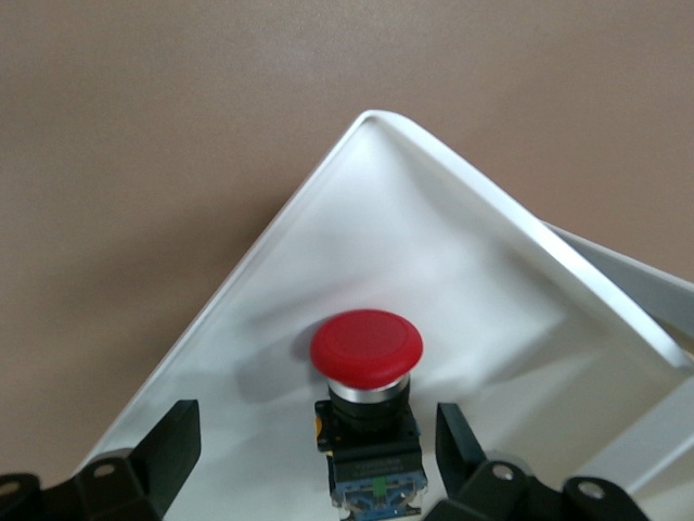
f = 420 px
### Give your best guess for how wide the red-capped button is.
5 centimetres

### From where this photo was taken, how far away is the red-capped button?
17 centimetres

